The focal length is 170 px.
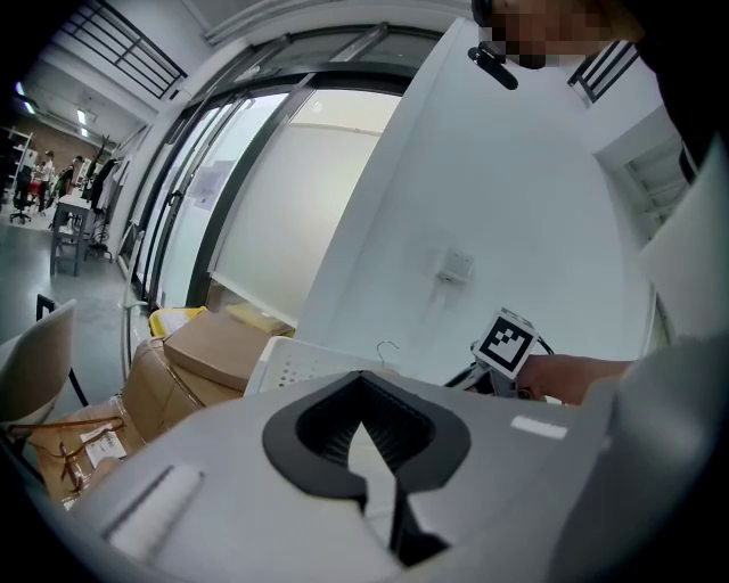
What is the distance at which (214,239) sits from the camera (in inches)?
36.88

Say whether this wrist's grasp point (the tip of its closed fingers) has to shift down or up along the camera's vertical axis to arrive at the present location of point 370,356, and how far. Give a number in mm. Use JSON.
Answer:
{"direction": "down", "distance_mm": 147}

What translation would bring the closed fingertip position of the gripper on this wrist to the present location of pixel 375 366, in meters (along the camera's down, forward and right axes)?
(0.119, 0.262, 0.021)

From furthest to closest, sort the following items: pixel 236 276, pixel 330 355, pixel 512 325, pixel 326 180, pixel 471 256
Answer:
1. pixel 236 276
2. pixel 326 180
3. pixel 471 256
4. pixel 330 355
5. pixel 512 325

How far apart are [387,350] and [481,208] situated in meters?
0.539

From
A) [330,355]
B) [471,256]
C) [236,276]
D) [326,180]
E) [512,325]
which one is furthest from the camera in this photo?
[236,276]

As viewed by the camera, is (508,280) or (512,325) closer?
(512,325)

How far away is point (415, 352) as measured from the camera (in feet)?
1.582

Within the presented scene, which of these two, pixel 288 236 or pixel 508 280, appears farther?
pixel 288 236

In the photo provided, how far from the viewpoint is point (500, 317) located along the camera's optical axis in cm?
18.7

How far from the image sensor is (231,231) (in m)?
0.988

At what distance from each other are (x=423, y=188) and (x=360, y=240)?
0.876ft

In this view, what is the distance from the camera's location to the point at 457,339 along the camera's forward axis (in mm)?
467

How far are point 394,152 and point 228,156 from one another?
1409 mm

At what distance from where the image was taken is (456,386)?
0.773 ft

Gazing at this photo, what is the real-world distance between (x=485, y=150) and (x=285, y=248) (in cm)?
105.7

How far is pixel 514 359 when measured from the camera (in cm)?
16.2

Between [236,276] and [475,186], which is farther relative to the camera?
[236,276]

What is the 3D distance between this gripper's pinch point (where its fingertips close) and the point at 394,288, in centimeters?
39.5

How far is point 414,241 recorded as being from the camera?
1.593 feet

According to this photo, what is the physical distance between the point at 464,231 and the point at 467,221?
3.8 cm

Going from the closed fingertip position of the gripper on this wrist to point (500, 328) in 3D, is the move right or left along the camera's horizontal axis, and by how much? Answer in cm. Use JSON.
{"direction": "right", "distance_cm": 16.9}

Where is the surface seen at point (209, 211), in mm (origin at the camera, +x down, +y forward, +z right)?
(-587, 949, -1130)

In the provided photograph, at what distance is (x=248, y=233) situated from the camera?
965mm

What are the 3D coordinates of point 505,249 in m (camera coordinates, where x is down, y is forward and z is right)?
(-0.131, 0.451, 0.457)

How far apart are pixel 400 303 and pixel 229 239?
3.965 feet

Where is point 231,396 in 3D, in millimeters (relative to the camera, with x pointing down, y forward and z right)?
(266, 328, -326)
